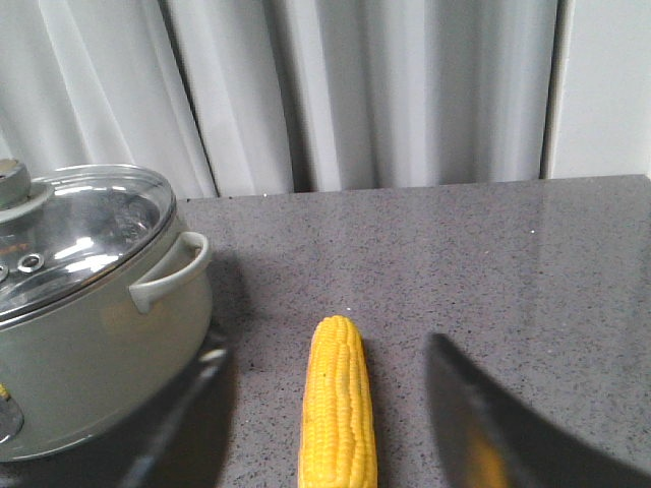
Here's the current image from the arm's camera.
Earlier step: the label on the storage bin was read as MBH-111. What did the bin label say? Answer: MBH-111
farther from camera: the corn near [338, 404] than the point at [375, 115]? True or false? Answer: False.
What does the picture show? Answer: An ear of corn lies on a dark speckled surface near a lidded pot, with a pale folded curtain-like backdrop behind.
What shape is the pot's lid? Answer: Round and domed
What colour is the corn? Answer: The corn is yellow.
